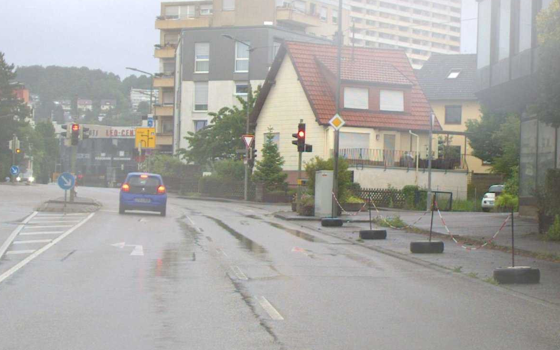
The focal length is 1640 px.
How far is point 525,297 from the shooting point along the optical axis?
19.9 meters

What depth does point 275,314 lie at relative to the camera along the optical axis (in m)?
17.3

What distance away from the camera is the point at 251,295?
19.6 metres

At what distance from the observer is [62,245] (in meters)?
29.9

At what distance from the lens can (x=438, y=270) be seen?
82.9 feet

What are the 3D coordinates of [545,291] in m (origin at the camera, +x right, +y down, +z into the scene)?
(3.31, 1.44, 20.52)

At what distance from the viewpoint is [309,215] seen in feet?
175

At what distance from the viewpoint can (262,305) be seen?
18.2 meters

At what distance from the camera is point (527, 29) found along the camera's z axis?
45.4 meters

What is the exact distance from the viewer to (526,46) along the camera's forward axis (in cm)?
4538
